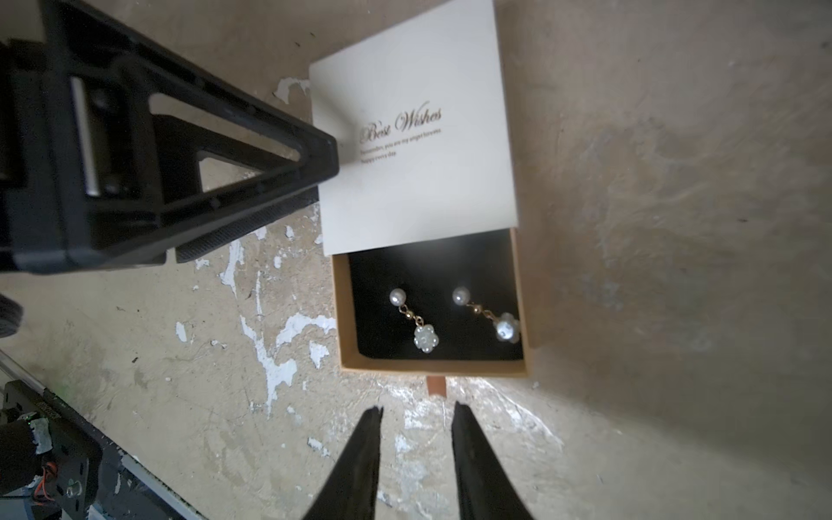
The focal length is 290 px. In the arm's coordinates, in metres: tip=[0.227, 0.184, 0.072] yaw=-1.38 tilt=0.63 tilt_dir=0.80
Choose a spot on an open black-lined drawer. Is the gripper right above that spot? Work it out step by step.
Open black-lined drawer: at (432, 367)
Spot straight below the gripper: (462, 366)
Error right in the picture ≈ -0.007 m
Error up in the picture ≈ 0.007 m
Picture right, in the arm's axes = (cos(yaw), sin(yaw)) = (cos(-1.38), sin(-1.38)) = (0.190, -0.982)
Picture up, in the arm's axes = (-sin(yaw), cos(yaw)) = (0.982, 0.190)
Move = error right · picture right + error up · picture up = -0.007 · (0.190, -0.982) + 0.007 · (0.982, 0.190) = (0.006, 0.008) m
Goal = tip + move = (0.227, 0.184) + (0.006, 0.008) = (0.233, 0.192) m
Length of the move = √(0.006² + 0.008²) = 0.010 m
Lined up (within 0.02 m)? 0.010 < 0.02, so yes
